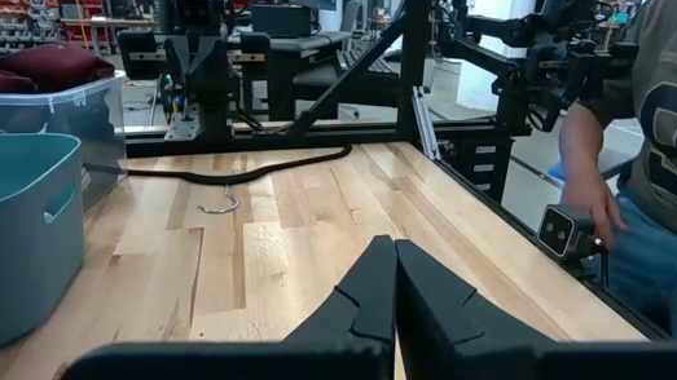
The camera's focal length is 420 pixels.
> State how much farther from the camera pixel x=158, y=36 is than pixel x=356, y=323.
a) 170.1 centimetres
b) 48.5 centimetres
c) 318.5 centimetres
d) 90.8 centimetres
b) 48.5 centimetres
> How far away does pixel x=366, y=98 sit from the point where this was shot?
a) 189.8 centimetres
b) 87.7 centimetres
b) 87.7 centimetres
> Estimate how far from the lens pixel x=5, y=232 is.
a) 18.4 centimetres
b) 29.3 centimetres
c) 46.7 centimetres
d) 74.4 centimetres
b) 29.3 centimetres
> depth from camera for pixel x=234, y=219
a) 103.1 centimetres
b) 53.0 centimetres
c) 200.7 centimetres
b) 53.0 centimetres
